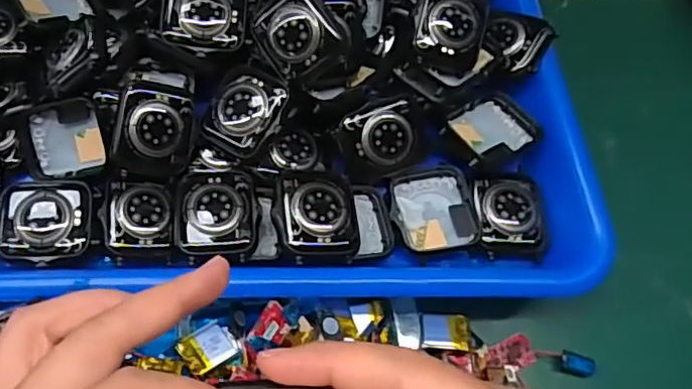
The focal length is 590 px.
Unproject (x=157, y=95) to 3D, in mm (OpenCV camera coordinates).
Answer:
(-85, -45, 255)

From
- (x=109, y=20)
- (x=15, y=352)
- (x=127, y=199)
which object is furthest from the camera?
(x=109, y=20)

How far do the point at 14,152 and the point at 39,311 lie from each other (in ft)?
0.383

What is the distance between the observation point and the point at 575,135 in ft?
1.019

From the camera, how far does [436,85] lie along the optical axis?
11.98 inches

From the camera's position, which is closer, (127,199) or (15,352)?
(15,352)

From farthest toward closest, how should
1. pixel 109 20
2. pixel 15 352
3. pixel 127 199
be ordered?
pixel 109 20
pixel 127 199
pixel 15 352

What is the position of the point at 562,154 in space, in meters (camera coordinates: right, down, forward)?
(0.101, -0.020, 0.310)

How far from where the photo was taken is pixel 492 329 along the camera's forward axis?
0.306 meters

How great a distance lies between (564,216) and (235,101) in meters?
0.163

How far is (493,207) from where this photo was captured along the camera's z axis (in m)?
0.300

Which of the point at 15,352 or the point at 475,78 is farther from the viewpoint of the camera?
the point at 475,78

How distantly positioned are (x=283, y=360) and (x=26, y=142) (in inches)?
6.73

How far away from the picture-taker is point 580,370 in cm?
29.9

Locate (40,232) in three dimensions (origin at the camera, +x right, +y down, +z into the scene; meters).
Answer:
(-0.128, 0.016, 0.233)

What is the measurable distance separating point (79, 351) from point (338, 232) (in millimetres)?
128

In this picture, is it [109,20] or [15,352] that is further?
[109,20]

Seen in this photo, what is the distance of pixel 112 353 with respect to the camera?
0.167m

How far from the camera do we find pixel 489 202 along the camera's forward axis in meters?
0.300

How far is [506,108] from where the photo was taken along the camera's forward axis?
32.1cm

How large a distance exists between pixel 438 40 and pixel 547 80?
0.202 ft

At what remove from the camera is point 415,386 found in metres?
0.172

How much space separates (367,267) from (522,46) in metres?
0.141
